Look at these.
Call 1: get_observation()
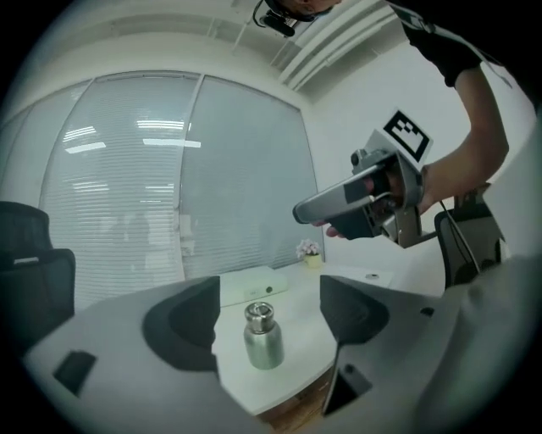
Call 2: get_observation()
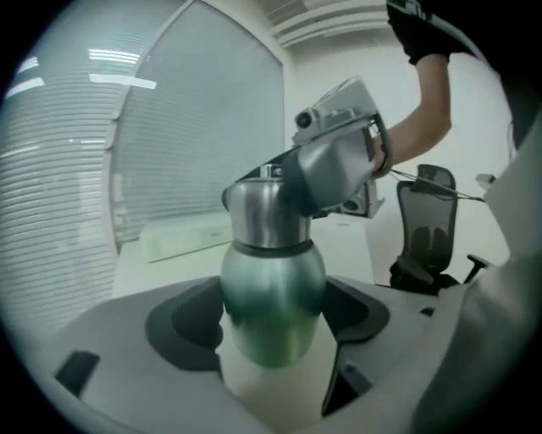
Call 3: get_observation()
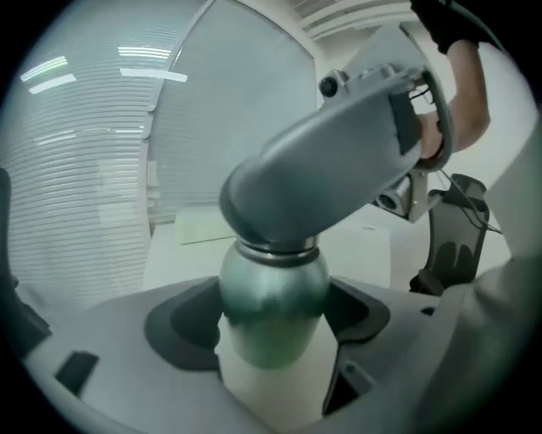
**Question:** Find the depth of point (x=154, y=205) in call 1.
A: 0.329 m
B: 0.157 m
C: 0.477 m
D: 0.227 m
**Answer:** C

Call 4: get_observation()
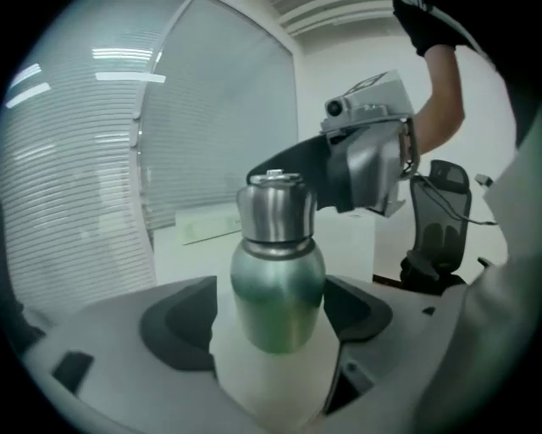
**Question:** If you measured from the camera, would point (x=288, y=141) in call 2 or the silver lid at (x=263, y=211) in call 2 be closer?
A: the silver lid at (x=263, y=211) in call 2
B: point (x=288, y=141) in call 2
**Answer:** A

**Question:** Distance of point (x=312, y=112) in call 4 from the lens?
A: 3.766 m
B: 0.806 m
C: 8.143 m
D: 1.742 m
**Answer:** B

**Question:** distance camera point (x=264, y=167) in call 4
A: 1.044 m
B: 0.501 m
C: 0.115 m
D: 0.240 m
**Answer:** C

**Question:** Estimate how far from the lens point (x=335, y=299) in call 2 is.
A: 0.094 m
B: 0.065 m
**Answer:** B

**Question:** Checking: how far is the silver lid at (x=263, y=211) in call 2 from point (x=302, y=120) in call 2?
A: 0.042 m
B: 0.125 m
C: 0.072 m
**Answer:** B

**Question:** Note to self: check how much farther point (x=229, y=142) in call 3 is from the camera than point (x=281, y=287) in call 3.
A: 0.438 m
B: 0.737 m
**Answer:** A

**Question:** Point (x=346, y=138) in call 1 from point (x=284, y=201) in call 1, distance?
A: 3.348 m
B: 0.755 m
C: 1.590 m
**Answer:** B

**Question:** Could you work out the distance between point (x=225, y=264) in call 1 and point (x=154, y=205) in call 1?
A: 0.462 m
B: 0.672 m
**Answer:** A

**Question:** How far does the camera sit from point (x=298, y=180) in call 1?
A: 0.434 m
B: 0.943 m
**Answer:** B

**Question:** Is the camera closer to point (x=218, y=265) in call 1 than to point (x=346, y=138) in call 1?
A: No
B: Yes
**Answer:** B

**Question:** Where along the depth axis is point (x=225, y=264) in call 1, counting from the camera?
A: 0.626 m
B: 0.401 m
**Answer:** A

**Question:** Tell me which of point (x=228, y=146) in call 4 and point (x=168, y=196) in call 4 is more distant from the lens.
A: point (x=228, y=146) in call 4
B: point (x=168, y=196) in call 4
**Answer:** A

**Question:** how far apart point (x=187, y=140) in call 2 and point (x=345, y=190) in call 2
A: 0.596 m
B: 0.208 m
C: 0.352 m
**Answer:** A

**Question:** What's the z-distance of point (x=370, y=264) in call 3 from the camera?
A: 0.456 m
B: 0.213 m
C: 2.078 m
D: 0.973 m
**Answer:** B

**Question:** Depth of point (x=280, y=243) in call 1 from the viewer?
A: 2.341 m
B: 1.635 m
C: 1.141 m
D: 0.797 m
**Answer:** D

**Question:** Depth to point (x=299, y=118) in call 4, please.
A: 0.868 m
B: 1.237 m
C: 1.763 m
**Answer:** A

